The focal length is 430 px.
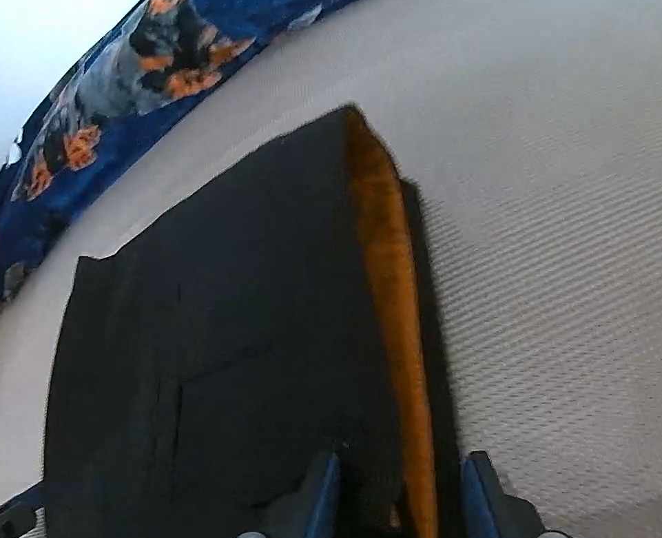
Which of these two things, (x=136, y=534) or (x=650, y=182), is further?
(x=136, y=534)

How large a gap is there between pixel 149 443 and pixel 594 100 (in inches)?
11.17

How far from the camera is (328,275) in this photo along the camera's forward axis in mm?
158

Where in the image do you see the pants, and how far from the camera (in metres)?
(238, 356), 0.169 metres

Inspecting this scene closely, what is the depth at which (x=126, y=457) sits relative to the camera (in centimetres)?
19.1

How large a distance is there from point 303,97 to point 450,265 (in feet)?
0.745

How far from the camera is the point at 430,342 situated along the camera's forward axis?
15.2 centimetres

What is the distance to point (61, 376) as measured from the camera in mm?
268

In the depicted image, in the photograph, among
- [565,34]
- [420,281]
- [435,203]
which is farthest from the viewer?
[565,34]

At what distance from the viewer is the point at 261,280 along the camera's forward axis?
0.176 meters

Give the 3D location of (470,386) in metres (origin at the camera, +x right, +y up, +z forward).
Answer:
(0.048, -0.041, 0.139)

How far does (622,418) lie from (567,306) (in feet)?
0.148

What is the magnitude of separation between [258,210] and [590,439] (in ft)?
0.537

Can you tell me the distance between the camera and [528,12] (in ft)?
0.835

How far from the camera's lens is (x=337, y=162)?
0.179 meters

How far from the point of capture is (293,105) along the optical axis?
33.4 centimetres

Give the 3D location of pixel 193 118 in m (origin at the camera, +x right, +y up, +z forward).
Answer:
(-0.162, 0.179, 0.459)
